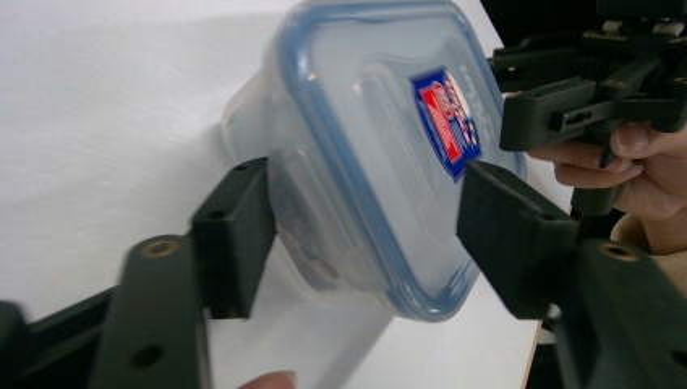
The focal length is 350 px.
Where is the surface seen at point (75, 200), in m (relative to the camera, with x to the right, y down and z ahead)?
(-0.069, 0.001, 0.090)

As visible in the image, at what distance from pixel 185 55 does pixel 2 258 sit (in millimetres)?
82

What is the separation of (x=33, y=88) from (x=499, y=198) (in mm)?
123

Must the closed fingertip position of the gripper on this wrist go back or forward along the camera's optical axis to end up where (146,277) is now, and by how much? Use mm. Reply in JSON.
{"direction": "back", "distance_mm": 47}

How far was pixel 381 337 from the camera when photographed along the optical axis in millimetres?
143

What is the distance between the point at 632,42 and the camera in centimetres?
18.0

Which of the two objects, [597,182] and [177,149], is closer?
[177,149]

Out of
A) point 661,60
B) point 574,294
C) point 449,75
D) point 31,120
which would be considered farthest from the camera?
point 661,60

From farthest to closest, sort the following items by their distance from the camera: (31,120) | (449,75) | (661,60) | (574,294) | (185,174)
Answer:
(661,60)
(449,75)
(185,174)
(31,120)
(574,294)

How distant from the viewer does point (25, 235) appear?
3.21 inches

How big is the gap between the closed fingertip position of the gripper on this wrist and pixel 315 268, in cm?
3.2

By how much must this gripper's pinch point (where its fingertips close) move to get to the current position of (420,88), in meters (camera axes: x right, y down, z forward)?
(0.021, -0.031, 0.010)

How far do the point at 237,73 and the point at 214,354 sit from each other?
0.330ft

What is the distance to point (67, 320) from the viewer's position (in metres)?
0.059

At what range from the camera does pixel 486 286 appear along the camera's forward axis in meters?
0.210

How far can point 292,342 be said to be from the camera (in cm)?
11.7

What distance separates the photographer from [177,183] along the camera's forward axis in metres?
0.109

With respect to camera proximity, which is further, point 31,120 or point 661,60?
point 661,60

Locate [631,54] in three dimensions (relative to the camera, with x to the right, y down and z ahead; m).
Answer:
(0.148, -0.072, 0.180)

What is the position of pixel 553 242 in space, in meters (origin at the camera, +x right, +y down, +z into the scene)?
(0.043, 0.010, 0.071)

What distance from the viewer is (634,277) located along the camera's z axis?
61 millimetres

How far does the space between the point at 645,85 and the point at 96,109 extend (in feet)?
0.715

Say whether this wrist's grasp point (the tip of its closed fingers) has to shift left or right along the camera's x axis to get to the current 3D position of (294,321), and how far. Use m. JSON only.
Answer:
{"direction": "left", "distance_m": 0.022}

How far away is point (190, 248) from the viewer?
70mm

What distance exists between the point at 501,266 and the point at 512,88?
16.0cm

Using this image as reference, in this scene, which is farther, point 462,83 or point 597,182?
point 597,182

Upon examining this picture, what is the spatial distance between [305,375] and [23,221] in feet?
0.292
